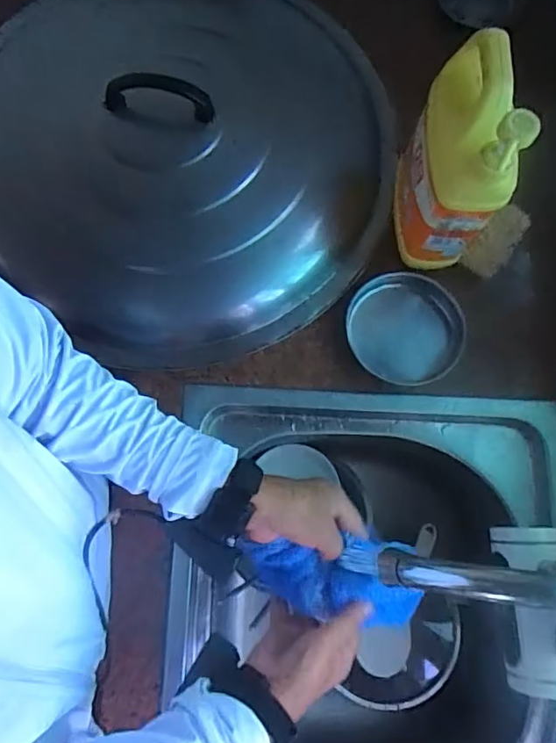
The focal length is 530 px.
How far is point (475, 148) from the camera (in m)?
0.496
